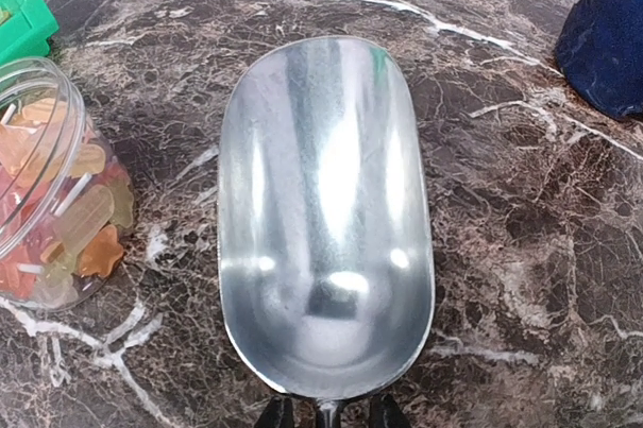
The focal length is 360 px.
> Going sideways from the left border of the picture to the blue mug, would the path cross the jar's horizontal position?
Yes
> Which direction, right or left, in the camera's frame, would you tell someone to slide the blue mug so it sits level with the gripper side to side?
Left
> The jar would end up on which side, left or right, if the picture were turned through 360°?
Left
